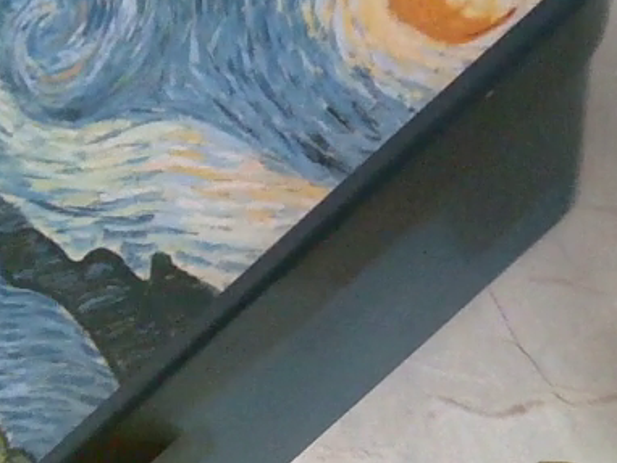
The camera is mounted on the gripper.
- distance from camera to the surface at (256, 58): 0.085 m
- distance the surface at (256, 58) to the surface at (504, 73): 0.033 m
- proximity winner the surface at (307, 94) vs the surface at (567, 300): the surface at (307, 94)
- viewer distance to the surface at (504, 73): 0.067 m
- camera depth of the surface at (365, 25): 0.077 m
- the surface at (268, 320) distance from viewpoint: 0.078 m
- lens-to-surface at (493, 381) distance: 0.148 m
